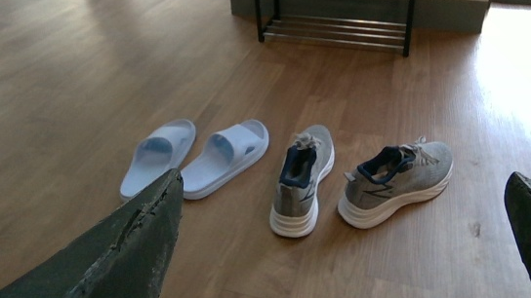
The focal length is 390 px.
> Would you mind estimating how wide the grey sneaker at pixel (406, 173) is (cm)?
about 10.3 cm
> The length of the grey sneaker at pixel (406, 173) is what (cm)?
about 24.0 cm
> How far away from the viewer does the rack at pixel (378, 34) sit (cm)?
about 139.0 cm
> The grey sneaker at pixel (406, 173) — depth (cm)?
about 69.2 cm
